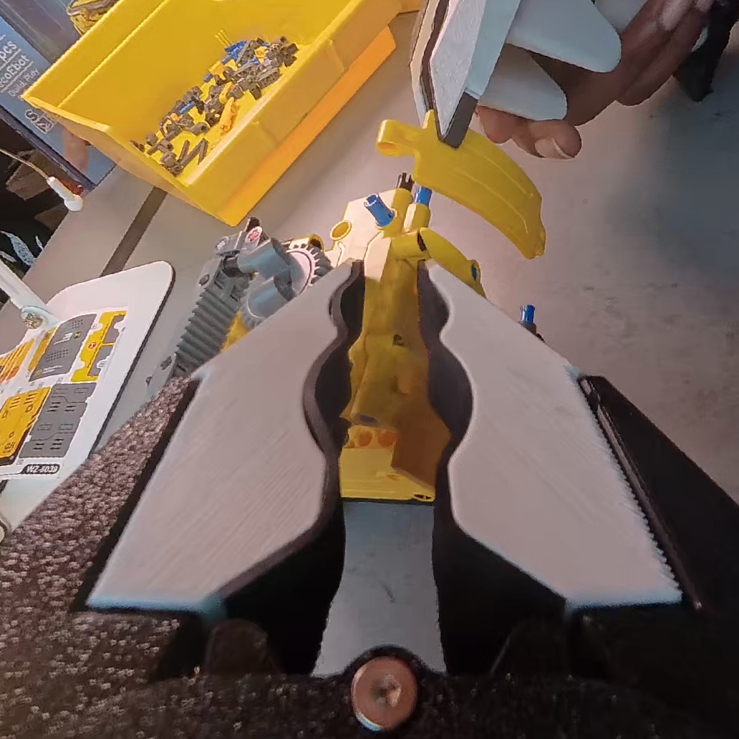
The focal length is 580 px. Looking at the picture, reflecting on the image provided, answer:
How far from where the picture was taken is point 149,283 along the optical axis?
1.396ft

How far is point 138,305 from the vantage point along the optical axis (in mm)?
418

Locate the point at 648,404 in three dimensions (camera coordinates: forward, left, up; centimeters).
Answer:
(19.4, -9.6, -1.1)

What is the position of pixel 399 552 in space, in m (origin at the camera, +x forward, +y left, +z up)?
(0.218, -0.012, -0.066)

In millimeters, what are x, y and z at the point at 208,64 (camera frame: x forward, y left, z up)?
(593, 168, 323)

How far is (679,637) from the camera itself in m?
0.061

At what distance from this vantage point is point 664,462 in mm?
80

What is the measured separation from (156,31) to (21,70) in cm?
12.7

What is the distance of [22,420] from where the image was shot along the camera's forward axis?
0.395m

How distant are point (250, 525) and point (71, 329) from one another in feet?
1.351

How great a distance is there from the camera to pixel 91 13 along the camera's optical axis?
54.2 centimetres

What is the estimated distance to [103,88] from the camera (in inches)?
21.51

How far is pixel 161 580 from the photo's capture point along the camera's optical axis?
0.069 metres

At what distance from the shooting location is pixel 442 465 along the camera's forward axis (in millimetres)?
86
